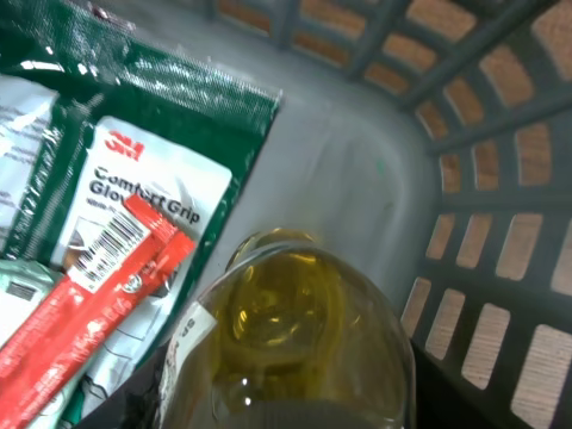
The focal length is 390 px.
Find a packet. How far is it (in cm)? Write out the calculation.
Pixel: (136, 254)
Edge pixels: (36, 311), (87, 357)
Apparent span = sqrt((87 - 36)^2 + (357 - 311)^2) = 69 px
Physical span: about 2.6 cm
Distance = focal length * physical span / apparent span = 390 * 2.6 / 69 = 14.7 cm
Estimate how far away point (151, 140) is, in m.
0.17
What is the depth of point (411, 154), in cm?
18.6
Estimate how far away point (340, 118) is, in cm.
18.6
